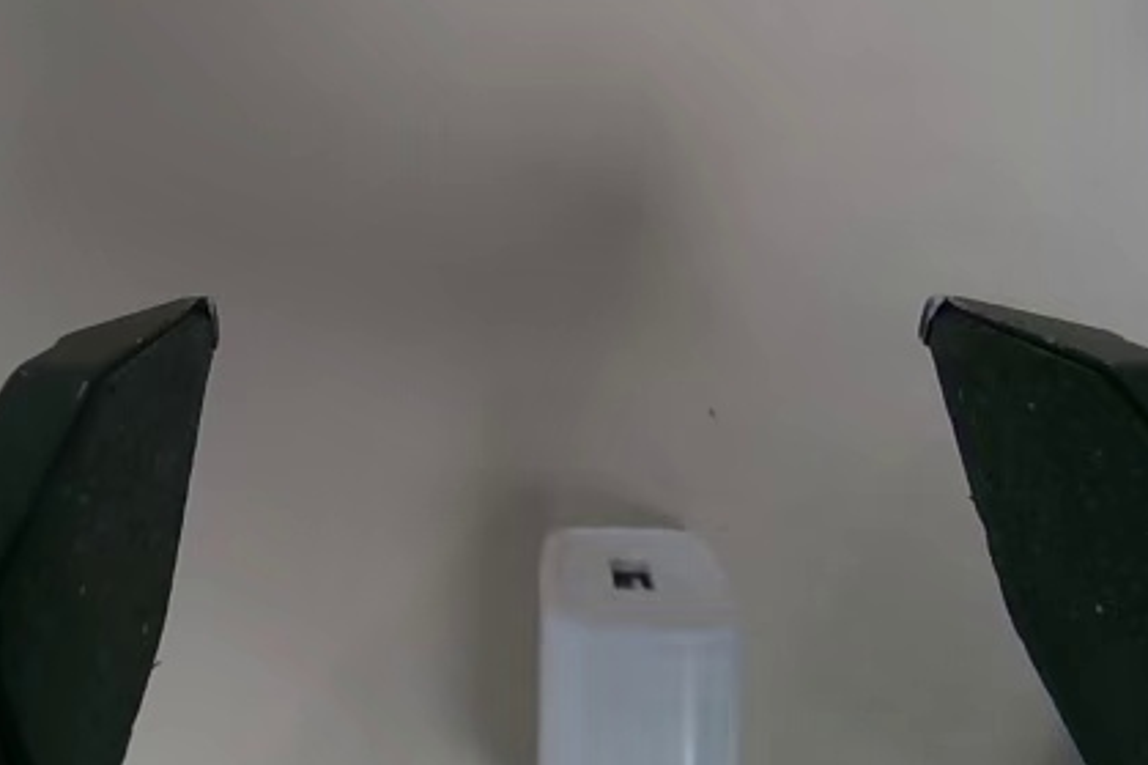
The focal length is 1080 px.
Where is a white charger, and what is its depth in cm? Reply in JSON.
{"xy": [639, 634], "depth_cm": 11.8}
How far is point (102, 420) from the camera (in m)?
0.074
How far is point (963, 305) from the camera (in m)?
0.099
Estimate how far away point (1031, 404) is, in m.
0.085
